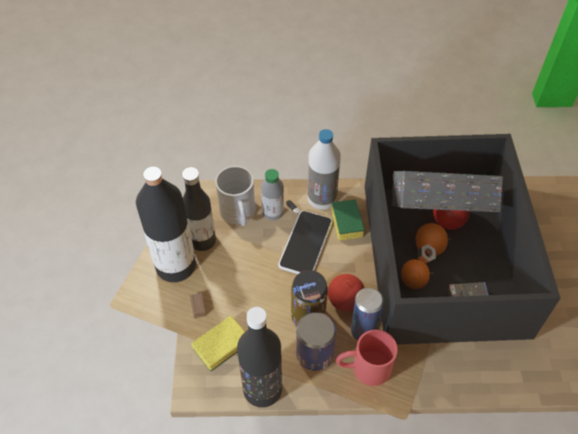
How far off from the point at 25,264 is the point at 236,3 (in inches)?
60.15

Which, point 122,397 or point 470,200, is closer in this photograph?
point 470,200

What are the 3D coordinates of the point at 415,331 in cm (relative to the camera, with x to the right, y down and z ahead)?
(24.5, 22.1, 134.0)

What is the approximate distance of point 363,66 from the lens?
289.3 centimetres

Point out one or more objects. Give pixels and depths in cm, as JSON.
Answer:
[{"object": "sponge", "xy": [347, 220], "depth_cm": 152.5}, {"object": "mug", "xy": [373, 353], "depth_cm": 136.9}]

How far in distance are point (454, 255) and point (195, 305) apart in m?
0.564

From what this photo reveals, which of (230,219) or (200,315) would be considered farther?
(230,219)

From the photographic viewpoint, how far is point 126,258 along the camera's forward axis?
2.348m

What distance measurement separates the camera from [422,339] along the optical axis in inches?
53.95

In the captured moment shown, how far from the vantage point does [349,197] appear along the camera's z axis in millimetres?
1600

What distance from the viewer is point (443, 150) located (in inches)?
59.24

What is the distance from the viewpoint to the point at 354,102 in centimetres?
277.4

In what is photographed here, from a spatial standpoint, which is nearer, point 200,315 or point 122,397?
point 200,315

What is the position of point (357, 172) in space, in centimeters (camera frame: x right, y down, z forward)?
(25.5, -16.4, 256.4)

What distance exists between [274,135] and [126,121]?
58.9 cm

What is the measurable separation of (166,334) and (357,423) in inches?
25.66

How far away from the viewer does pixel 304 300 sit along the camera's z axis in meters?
1.304

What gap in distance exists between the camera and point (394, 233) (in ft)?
5.042
